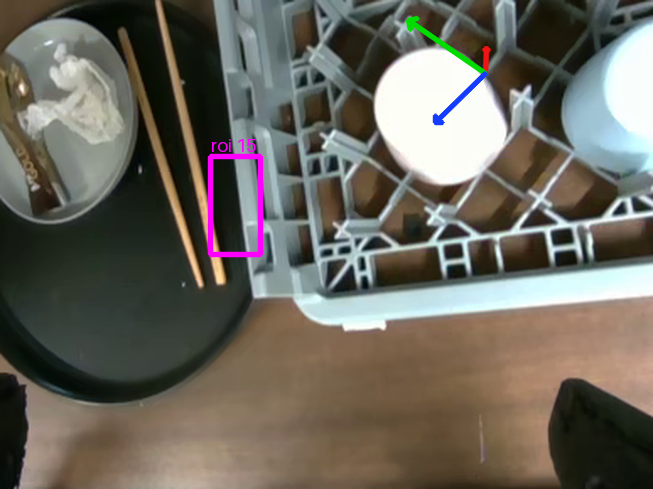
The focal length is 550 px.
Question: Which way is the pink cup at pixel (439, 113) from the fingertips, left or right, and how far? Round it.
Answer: right: 0.08 m

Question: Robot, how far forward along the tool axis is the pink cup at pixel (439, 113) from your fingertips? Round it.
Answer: 0.20 m

